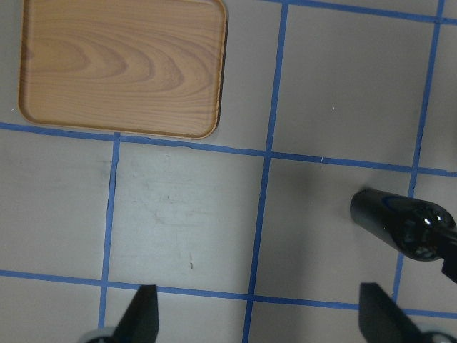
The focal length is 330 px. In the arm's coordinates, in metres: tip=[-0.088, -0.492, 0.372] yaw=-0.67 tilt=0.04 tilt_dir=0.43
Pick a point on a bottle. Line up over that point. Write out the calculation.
Bottle: at (416, 226)
Where the gripper would land: (234, 192)
Error right in the image ~ 0.202 m
Error up in the image ~ -0.021 m
Image right, in the arm's axes = (cos(yaw), sin(yaw)) = (cos(-0.67), sin(-0.67)) = (0.784, -0.621)
Image up, in the arm's axes = (-sin(yaw), cos(yaw)) = (0.621, 0.784)
Move = error right * image right + error up * image up = 0.202 * (0.784, -0.621) + (-0.021) * (0.621, 0.784) = (0.145, -0.142) m
Target = tip + move = (-0.088, -0.492) + (0.145, -0.142) = (0.057, -0.634) m
Length of the move = sqrt(0.145**2 + (-0.142)**2) = 0.203 m
Lined up before moving (within 0.02 m)? 0.203 >= 0.02, so no
